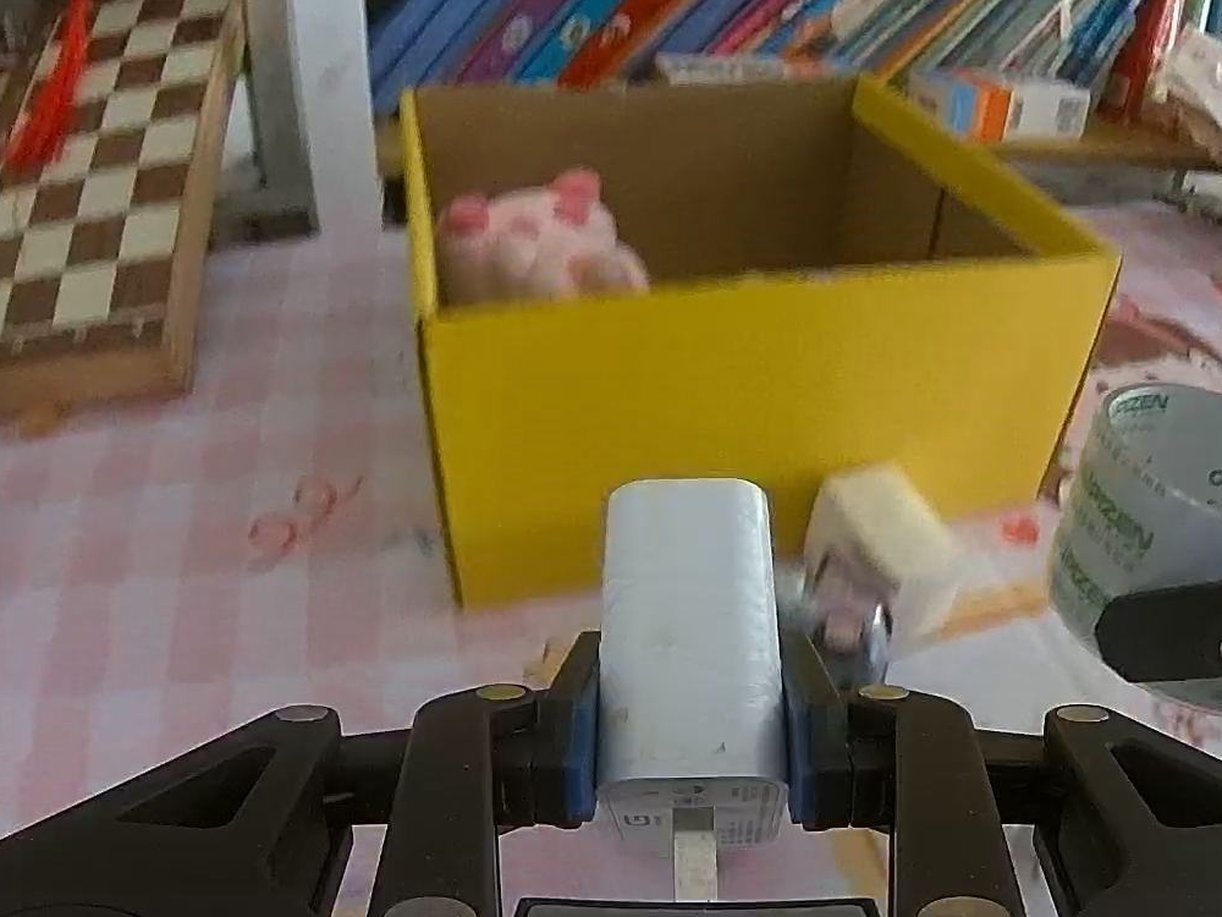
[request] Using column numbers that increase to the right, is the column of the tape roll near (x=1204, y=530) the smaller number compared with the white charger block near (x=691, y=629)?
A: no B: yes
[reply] A
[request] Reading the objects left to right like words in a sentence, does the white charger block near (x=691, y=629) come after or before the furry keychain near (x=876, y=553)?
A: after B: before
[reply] B
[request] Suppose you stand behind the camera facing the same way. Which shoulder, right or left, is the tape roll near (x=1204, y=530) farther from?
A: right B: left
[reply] B
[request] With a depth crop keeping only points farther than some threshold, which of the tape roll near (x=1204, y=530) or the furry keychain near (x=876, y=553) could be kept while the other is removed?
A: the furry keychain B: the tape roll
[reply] A
